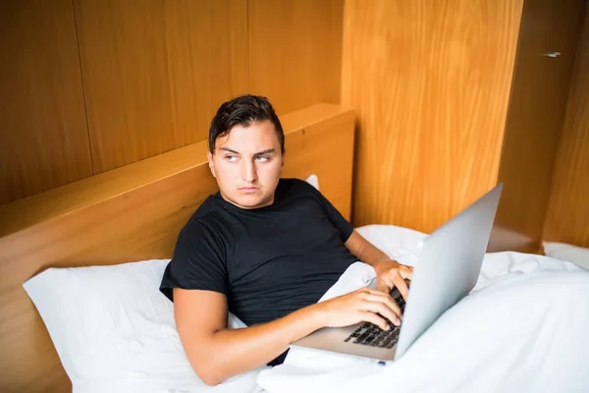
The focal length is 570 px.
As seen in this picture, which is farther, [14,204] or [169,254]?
[169,254]

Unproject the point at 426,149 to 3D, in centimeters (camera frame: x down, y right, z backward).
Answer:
(-18, 50, -218)

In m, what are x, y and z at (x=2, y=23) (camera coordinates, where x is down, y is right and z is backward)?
(-0.35, -0.59, -1.16)

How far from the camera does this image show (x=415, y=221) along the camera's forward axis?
2.28 metres

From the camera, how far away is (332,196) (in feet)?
7.23

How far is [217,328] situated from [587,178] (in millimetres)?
2078

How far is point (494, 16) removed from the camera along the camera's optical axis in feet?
6.35

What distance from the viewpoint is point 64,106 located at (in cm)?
132

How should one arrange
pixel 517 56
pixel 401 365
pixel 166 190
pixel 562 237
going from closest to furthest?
pixel 401 365 < pixel 166 190 < pixel 517 56 < pixel 562 237

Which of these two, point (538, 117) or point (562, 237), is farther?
point (562, 237)

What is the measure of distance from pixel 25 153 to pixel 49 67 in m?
0.20

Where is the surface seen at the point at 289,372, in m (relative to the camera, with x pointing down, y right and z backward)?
(0.35, -0.01, -1.14)

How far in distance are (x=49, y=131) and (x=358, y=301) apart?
79cm

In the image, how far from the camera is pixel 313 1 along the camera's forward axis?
7.03 feet

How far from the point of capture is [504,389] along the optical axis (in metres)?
1.04

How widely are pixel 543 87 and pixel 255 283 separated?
4.91 feet

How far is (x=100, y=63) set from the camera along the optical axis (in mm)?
1390

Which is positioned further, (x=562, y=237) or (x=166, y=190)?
(x=562, y=237)

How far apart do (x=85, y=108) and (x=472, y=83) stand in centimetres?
132

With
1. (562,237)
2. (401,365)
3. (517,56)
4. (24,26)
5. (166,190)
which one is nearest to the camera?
(401,365)

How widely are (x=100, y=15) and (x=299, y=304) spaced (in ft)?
2.74

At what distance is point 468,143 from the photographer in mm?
2084

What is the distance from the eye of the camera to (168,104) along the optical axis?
1.62 m
